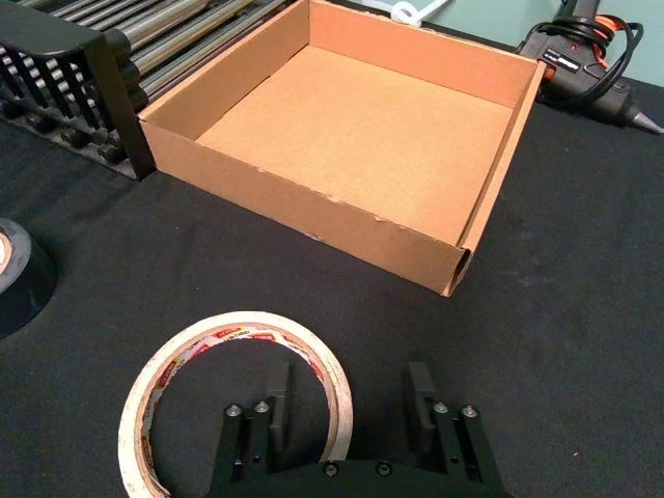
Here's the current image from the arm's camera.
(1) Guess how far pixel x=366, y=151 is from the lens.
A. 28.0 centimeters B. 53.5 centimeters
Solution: A
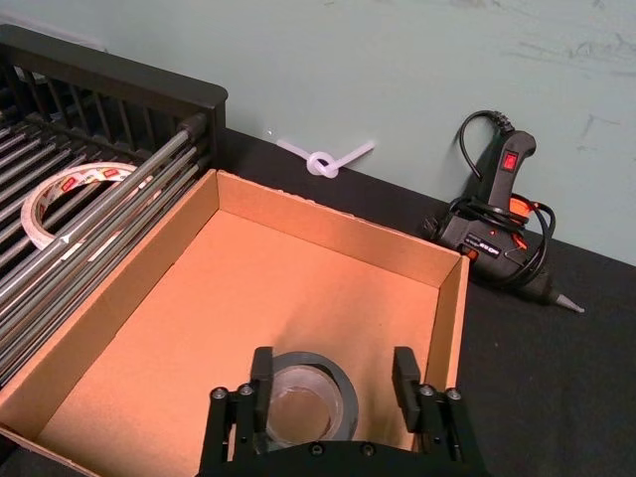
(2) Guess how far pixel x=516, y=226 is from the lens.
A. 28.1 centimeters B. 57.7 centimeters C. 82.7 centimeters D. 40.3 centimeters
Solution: A
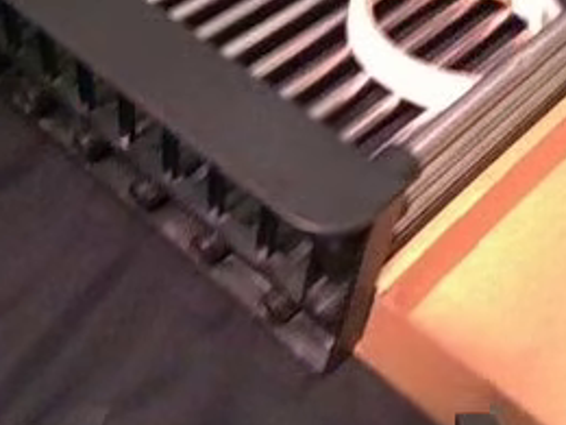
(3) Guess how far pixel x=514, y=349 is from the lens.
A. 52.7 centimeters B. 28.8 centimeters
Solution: B
